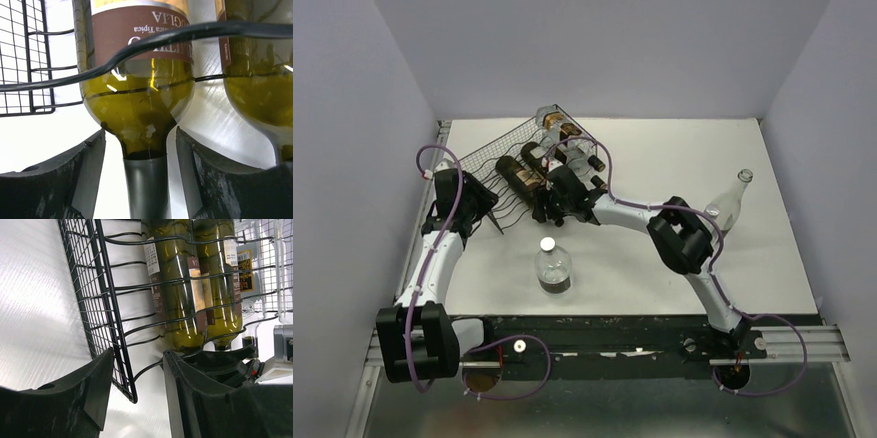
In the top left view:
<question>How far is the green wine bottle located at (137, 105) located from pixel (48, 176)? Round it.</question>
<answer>Approx. 5 centimetres</answer>
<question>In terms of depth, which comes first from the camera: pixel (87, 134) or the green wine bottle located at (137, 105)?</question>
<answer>The green wine bottle located at (137, 105)</answer>
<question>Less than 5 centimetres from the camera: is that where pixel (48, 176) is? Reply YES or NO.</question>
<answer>NO</answer>
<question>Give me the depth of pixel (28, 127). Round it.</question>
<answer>Approx. 23 centimetres</answer>
